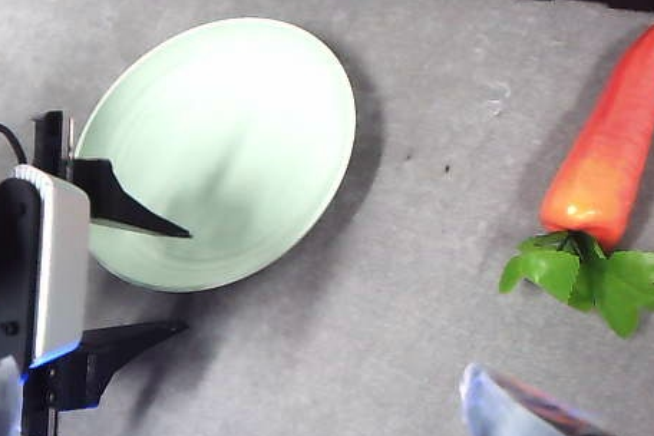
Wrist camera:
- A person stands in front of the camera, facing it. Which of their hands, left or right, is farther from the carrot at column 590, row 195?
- Right
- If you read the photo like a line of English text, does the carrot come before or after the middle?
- After
